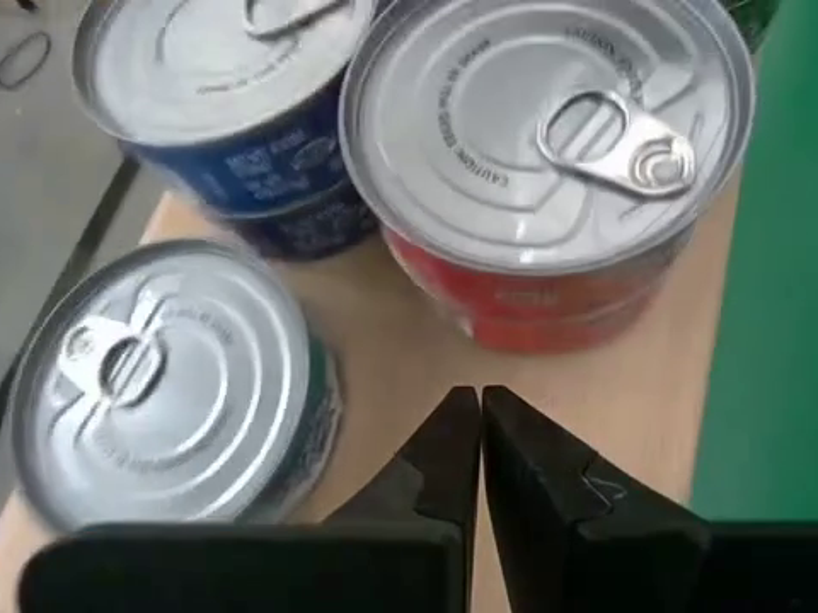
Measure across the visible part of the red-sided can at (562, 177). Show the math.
Real size ≈ 7.5 cm
Opposite edges: (353, 177), (728, 177)
Size in the image = 728 - 353 = 375 px
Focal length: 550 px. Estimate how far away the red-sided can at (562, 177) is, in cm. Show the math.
Distance from the camera = focal length · real size / size in the image = 550 · 7.5 / 375 = 11.0 cm
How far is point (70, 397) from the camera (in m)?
0.15
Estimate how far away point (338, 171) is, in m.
0.15
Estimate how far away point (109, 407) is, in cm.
14.3
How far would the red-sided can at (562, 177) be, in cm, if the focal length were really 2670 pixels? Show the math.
Distance from the camera = focal length · real size / size in the image = 2670 · 7.5 / 375 = 53.4 cm
